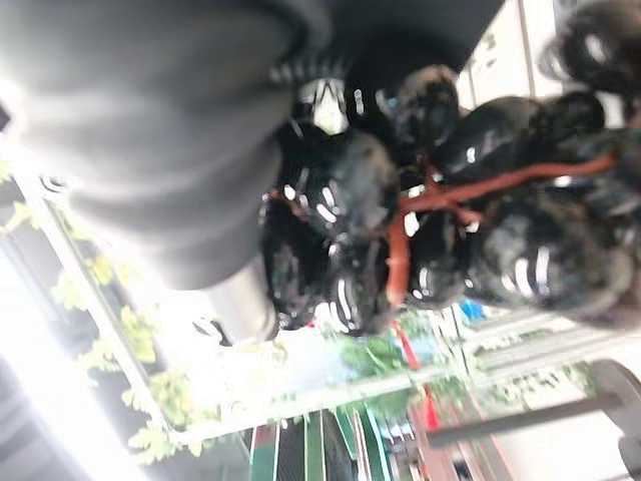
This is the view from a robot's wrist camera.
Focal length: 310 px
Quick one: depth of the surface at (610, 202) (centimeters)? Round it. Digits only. 6
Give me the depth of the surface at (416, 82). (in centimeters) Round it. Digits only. 7
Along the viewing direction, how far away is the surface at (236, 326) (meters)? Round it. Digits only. 0.08
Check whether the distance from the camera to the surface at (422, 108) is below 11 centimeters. yes
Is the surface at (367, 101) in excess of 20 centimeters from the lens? no
